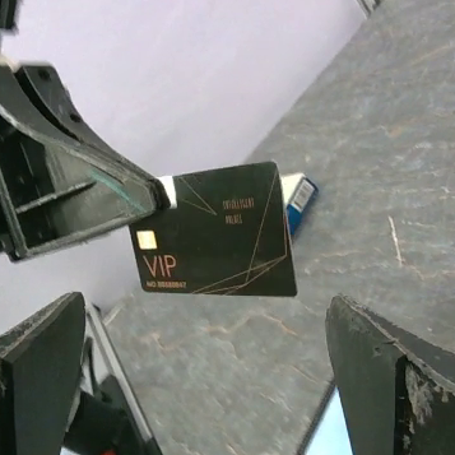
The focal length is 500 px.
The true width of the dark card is five centimetres.
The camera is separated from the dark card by twenty-one centimetres.
